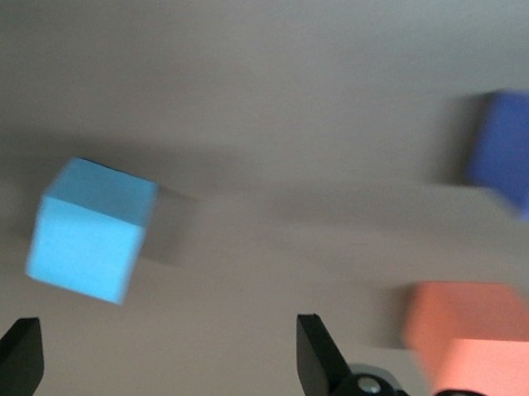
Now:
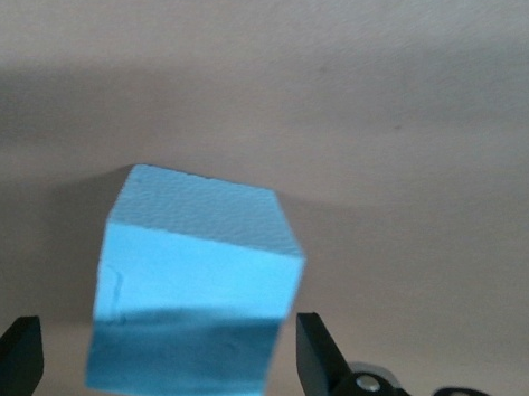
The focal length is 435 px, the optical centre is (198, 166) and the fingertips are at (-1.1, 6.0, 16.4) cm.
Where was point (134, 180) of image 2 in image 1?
[69, 169]
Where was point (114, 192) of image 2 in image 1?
[53, 176]
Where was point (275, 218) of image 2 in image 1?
[142, 201]
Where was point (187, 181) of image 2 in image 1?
[102, 172]
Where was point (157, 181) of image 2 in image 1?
[83, 170]
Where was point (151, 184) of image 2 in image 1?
[79, 172]
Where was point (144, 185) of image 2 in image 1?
[74, 172]
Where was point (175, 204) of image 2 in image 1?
[86, 186]
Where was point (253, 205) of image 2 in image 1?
[134, 191]
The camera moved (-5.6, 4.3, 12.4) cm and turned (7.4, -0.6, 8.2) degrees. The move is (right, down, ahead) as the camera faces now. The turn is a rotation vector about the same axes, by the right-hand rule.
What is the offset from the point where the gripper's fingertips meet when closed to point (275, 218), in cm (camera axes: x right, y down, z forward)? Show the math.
In image 1: (142, 201)
Lens distortion: small
With the camera's turn undone = (142, 201) rotated by (-7.4, 0.6, -8.2) degrees = (155, 266)
Parallax in x = 155 - 275 = -120 px
Pixels from centre = 155 - 198 = -43 px
Depth = (focal length * move right - pixels from centre * move ahead) / parallax = (435 * (-5.6) - (-43) * 12.4) / (-120) = (-2436 - (-533.2)) / (-120) = -1902.8 / (-120) = 15.9 cm
Right of the camera = (x - centre x) * depth / focal length = (275 - 198) * 15.9 / 435 = 2.8 cm
Down from the camera = (y - centre y) * depth / focal length = (218 - 166) * 15.9 / 435 = 1.9 cm
From the fingertips = (right, down, depth) - fingertips = (2.8, 1.9, 15.9) - (-1.1, 6.0, 16.4) = (3.9, -4.1, -0.5) cm
If I closed now, would that point be between the fingertips? no
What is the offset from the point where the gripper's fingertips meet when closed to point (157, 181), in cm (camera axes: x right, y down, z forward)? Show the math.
In image 1: (83, 170)
Lens distortion: small
With the camera's turn undone = (83, 170) rotated by (-7.4, 0.6, -8.2) degrees = (92, 243)
Parallax in x = 92 - 157 = -65 px
Pixels from centre = 92 - 198 = -106 px
Depth = (focal length * move right - pixels from centre * move ahead) / parallax = (435 * (-5.6) - (-106) * 12.4) / (-65) = (-2436 - (-1314.4)) / (-65) = -1121.6 / (-65) = 17.3 cm
Right of the camera = (x - centre x) * depth / focal length = (157 - 198) * 17.3 / 435 = -1.6 cm
Down from the camera = (y - centre y) * depth / focal length = (181 - 166) * 17.3 / 435 = 0.6 cm
From the fingertips = (right, down, depth) - fingertips = (-1.6, 0.6, 17.3) - (-1.1, 6.0, 16.4) = (-0.5, -5.4, 0.9) cm
If I closed now, would that point be between the fingertips? no
